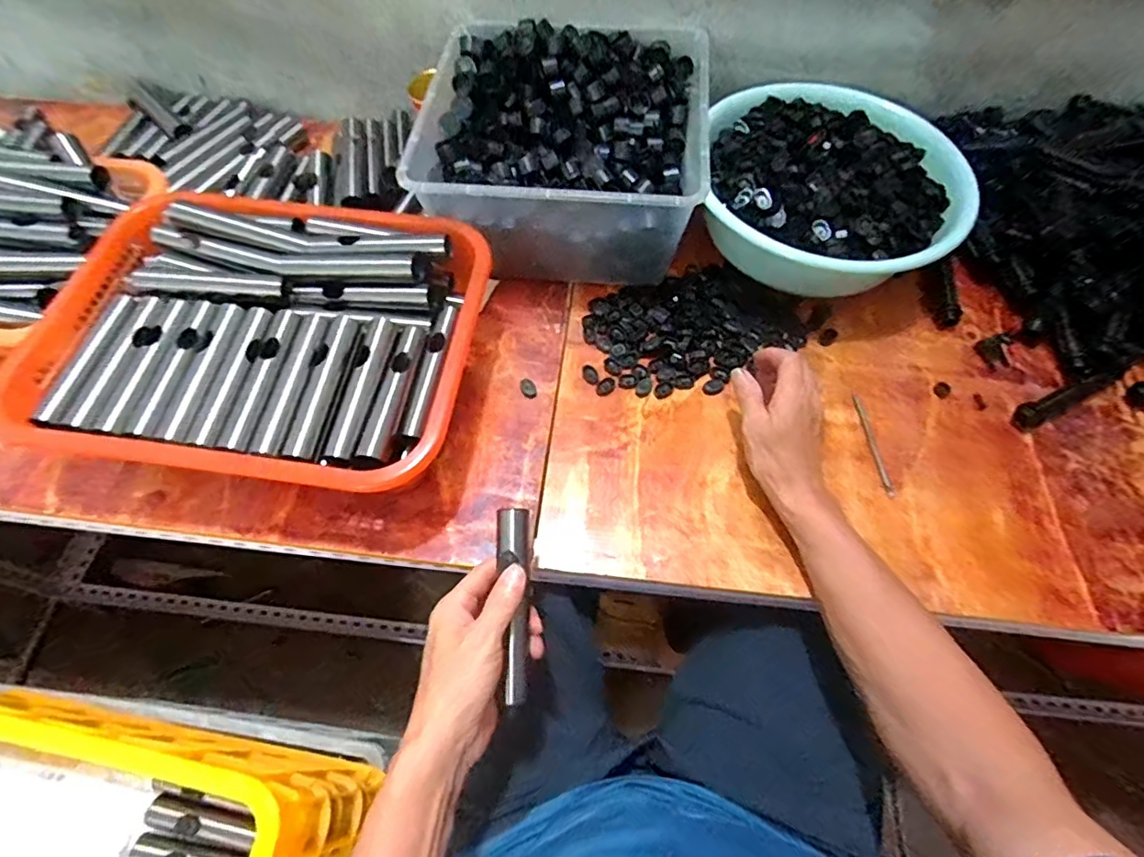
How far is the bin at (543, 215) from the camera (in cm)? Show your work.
Opposite edges: (396, 172), (710, 172)
Physical size ≈ 36.5 cm
Size in pixels = 710 - 396 = 314 px
Focal length ≈ 560 px
Distance = focal length · physical size / size in pixels = 560 · 36.5 / 314 = 65.1 cm
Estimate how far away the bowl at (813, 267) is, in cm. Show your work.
Opposite edges: (704, 199), (979, 199)
Physical size ≈ 31.3 cm
Size in pixels = 979 - 704 = 275 px
Distance = focal length · physical size / size in pixels = 560 · 31.3 / 275 = 63.7 cm
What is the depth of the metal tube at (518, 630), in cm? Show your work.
Opposite edges: (513, 507), (513, 706)
Physical size ≈ 15.2 cm
Size in pixels = 706 - 507 = 199 px
Distance = focal length · physical size / size in pixels = 560 · 15.2 / 199 = 42.8 cm
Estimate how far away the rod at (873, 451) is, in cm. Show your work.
Opposite edges: (854, 395), (892, 496)
Physical size ≈ 10.8 cm
Size in pixels = √((892 - 854)² + (496 - 395)²) = 108 px
Distance = focal length · physical size / size in pixels = 560 · 10.8 / 108 = 56.0 cm
